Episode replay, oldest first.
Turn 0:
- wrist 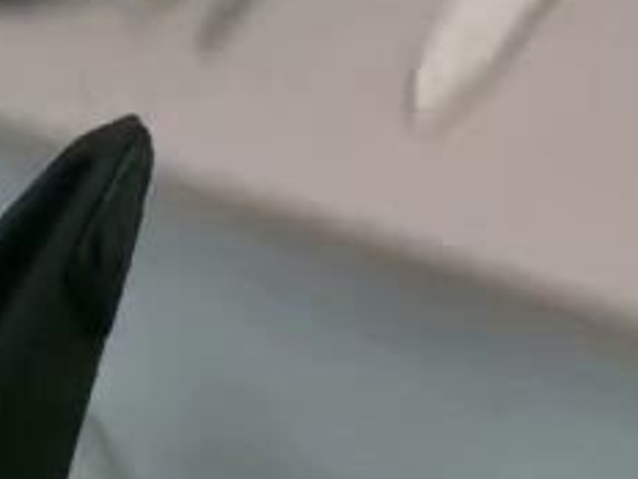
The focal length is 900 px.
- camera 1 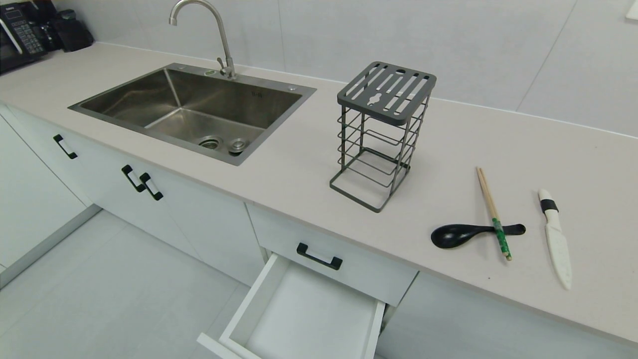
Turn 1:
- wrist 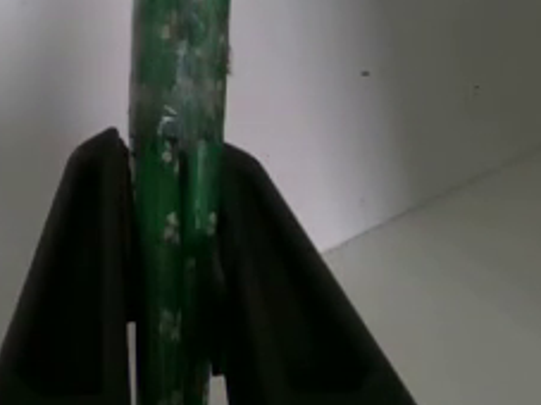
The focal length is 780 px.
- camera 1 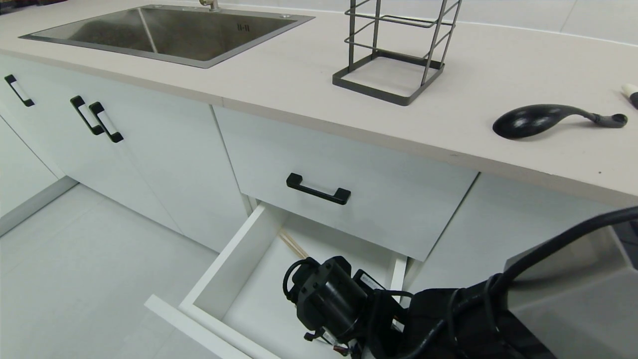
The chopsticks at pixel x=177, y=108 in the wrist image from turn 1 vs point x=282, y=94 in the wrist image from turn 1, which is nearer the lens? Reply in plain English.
The chopsticks at pixel x=177, y=108 in the wrist image from turn 1, by the look of it.
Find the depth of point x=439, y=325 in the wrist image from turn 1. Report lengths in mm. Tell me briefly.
Maybe 222 mm.
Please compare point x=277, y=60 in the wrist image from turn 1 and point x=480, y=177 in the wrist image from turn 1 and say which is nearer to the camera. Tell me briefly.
Should be point x=277, y=60 in the wrist image from turn 1.
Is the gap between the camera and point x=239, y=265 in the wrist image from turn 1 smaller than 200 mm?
yep
